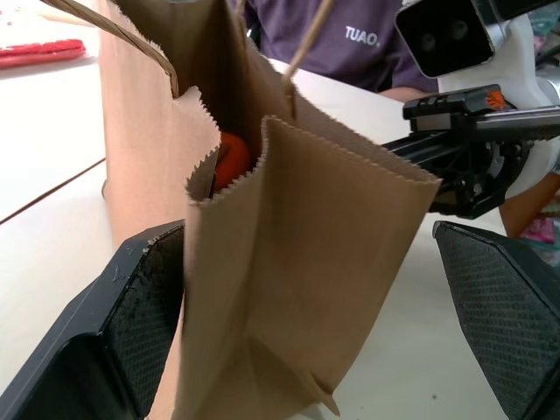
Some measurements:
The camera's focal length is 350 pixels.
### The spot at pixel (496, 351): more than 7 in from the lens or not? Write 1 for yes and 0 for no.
0

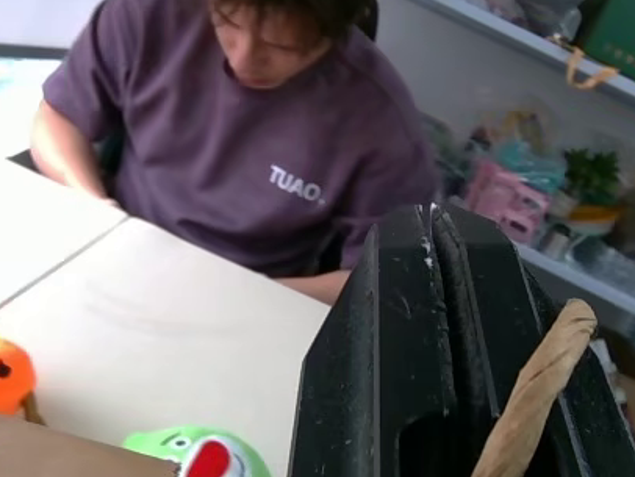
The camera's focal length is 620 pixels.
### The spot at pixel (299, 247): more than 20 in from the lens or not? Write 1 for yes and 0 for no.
1

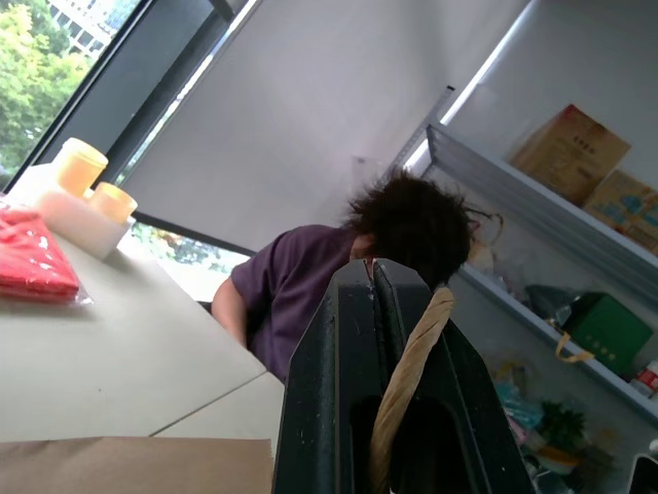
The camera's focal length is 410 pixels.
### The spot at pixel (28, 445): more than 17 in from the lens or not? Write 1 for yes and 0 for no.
0

